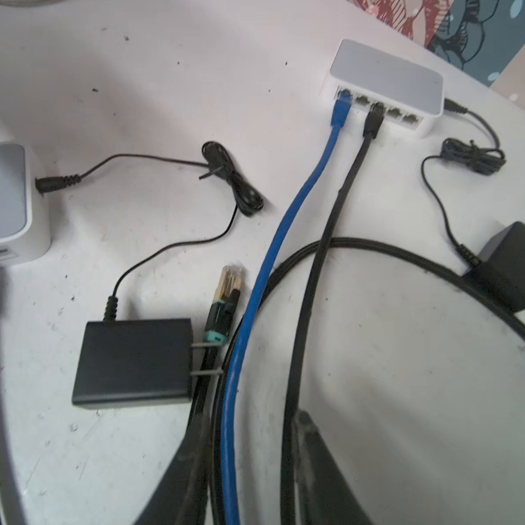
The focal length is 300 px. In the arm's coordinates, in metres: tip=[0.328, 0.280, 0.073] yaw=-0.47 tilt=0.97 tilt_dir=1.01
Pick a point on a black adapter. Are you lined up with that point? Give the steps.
Black adapter: at (134, 363)
Where the gripper would land if lowered vertically: (235, 427)
Offset right in the picture ≈ -0.047 m
Offset up in the picture ≈ 0.024 m
Picture right, in the arm's axes = (cos(yaw), sin(yaw)) = (cos(-0.47), sin(-0.47)) = (0.892, -0.453)
Picture up, in the arm's axes = (-sin(yaw), cos(yaw)) = (0.453, 0.892)
Move = offset right · picture right + offset up · picture up = -0.047 · (0.892, -0.453) + 0.024 · (0.453, 0.892) = (-0.031, 0.043) m
Target = tip + move = (0.328, 0.280) + (-0.031, 0.043) = (0.297, 0.323) m
Length of the move = √((-0.031)² + 0.043²) = 0.053 m
Lined up (within 0.02 m)? 0.053 ≥ 0.02, so no
